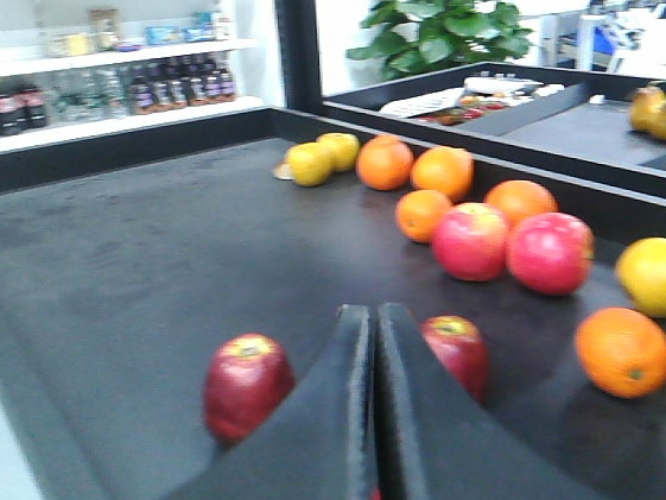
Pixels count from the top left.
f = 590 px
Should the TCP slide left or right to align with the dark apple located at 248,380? Left
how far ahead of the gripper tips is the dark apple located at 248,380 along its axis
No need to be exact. 10 inches
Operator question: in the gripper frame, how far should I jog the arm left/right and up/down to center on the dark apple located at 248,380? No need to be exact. 3 inches to the left; 8 inches down
